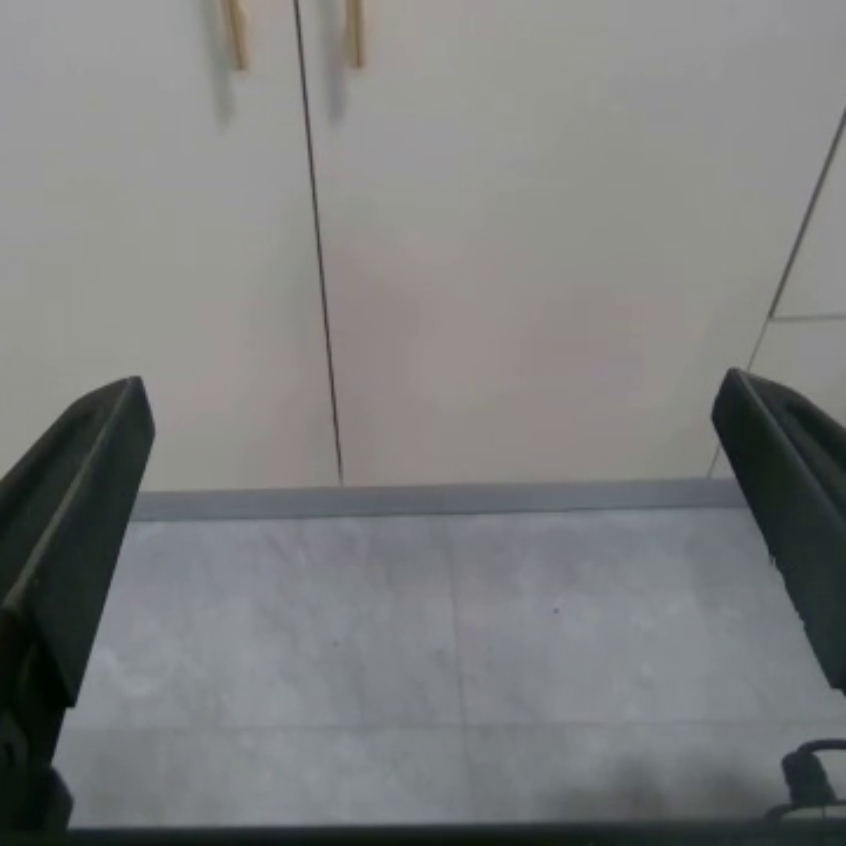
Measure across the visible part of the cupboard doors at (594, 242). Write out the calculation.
Real size: about 41.1 cm
Edge pixels: (325, 242), (793, 242)
Apparent size = 793 - 325 = 468 px
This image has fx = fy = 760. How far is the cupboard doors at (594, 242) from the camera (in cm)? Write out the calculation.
Distance = focal length * real size / apparent size = 760 * 41.1 / 468 = 66.7 cm
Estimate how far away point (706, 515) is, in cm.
95.8
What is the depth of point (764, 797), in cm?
72.7
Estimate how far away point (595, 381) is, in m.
0.768
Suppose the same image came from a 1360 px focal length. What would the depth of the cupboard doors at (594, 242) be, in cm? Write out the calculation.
Distance = focal length * real size / apparent size = 1360 * 41.1 / 468 = 119.4 cm
